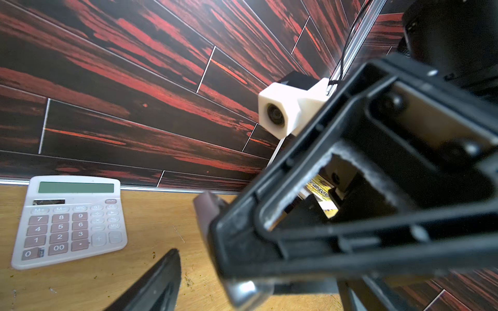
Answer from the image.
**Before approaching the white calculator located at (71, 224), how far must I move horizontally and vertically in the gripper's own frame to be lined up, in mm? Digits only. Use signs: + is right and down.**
[-291, 124]

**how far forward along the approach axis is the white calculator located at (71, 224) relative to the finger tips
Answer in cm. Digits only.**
14.0

